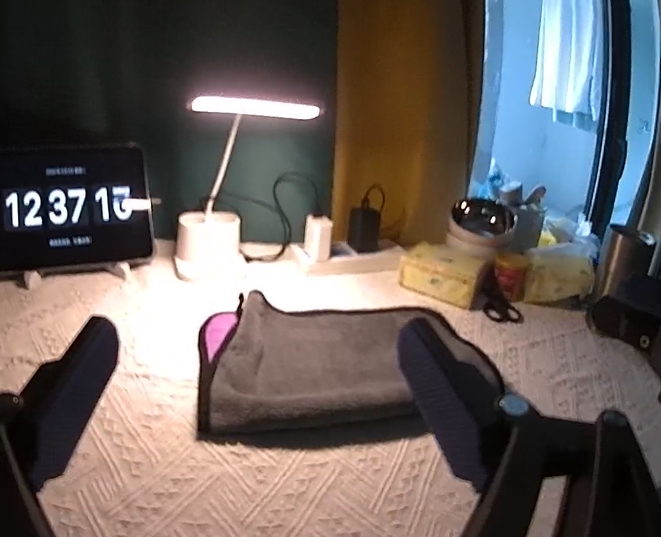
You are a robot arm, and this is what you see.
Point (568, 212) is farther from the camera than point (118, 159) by 166 centimetres.
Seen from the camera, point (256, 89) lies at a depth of 54 centimetres.
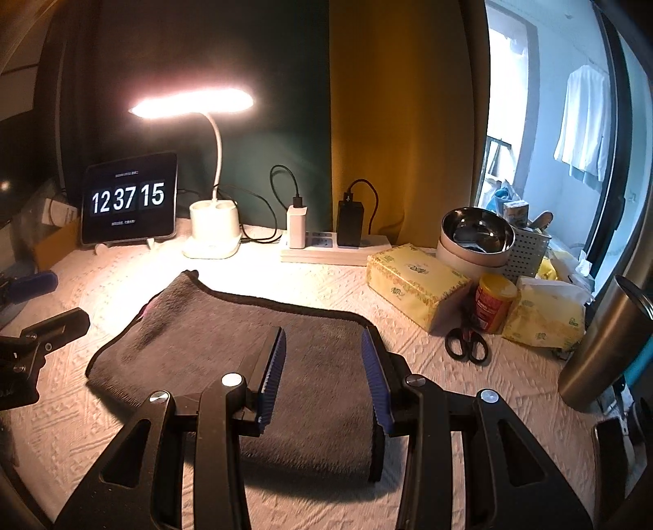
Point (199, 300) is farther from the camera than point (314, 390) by 8 centimetres.
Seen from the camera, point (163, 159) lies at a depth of 40 centimetres.
